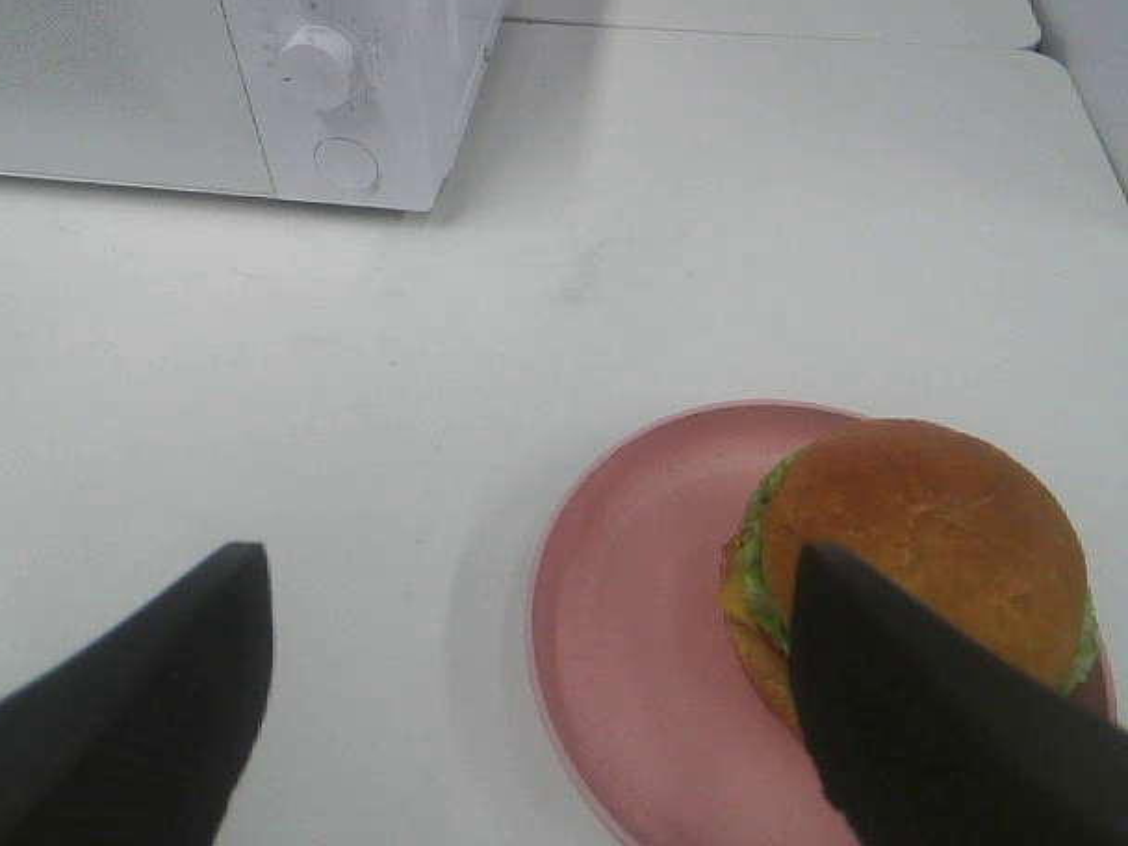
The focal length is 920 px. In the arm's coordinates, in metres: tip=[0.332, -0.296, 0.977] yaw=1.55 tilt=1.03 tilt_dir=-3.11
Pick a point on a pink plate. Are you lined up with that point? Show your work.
Pink plate: at (637, 607)
Where the gripper would land if lowered straight down: below the picture
Error right in the picture ≈ 0.029 m
Error up in the picture ≈ 0.103 m
Picture right, in the arm's axes = (cos(yaw), sin(yaw)) = (cos(1.55), sin(1.55)) = (0.021, 1.000)
Picture up, in the arm's axes = (-sin(yaw), cos(yaw)) = (-1.000, 0.021)
Move = error right × picture right + error up × picture up = 0.029 × (0.021, 1.000) + 0.103 × (-1.000, 0.021) = (-0.102, 0.031) m
Target = tip + move = (0.332, -0.296) + (-0.102, 0.031) = (0.230, -0.265) m
Distance to move = √((-0.102)² + 0.031²) = 0.107 m
Lined up (within 0.02 m)? 0.107 ≥ 0.02, so no
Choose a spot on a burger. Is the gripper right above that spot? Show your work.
Burger: at (917, 540)
Where the gripper would land if lowered straight down: below the picture
Error right in the picture ≈ 0.110 m
Error up in the picture ≈ 0.082 m
Picture right, in the arm's axes = (cos(yaw), sin(yaw)) = (cos(1.55), sin(1.55)) = (0.021, 1.000)
Picture up, in the arm's axes = (-sin(yaw), cos(yaw)) = (-1.000, 0.021)
Move = error right × picture right + error up × picture up = 0.110 × (0.021, 1.000) + 0.082 × (-1.000, 0.021) = (-0.080, 0.112) m
Target = tip + move = (0.332, -0.296) + (-0.080, 0.112) = (0.252, -0.184) m
Distance to move = √((-0.080)² + 0.112²) = 0.138 m
Lined up (within 0.02 m)? 0.138 ≥ 0.02, so no
